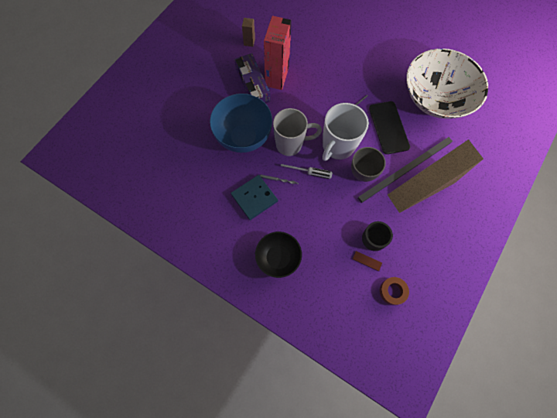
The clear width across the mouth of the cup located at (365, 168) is 2.7 in.
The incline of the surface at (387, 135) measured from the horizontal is 0 deg.
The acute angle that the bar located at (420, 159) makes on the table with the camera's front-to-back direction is 54 deg.
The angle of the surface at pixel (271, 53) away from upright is 0 deg.
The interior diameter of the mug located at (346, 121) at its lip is 3.5 in.
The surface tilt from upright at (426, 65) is 34 deg.
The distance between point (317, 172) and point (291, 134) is 4.8 in.
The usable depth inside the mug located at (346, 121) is 4.0 in.
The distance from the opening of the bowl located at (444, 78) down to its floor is 3.1 in.
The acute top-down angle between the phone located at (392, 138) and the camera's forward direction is 14 deg.
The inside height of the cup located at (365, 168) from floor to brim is 2.1 in.
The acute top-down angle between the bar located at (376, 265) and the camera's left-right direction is 25 deg.
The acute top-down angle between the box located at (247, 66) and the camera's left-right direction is 68 deg.
